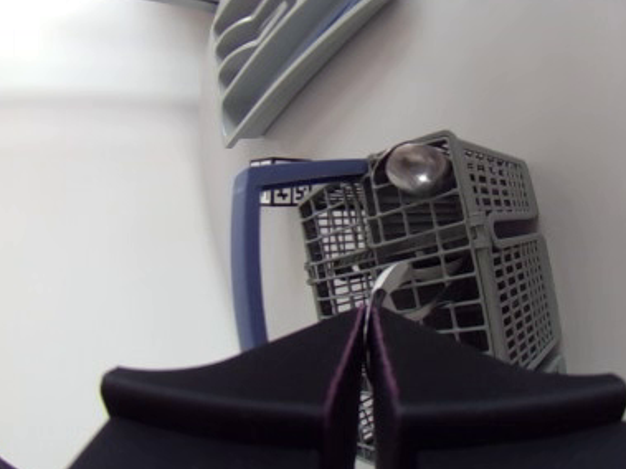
In the real scene, the spot at pixel x=308, y=152 and the round spoon bowl @ x=417, y=162 are separated by 32.0 cm, point to point.
The distance between the lens and the round spoon bowl @ x=417, y=162 is 18.1 cm.
The spot at pixel x=283, y=136 sits 53.3 cm from the camera.
The spot at pixel x=570, y=235 appears at a camera distance of 23.2 cm.
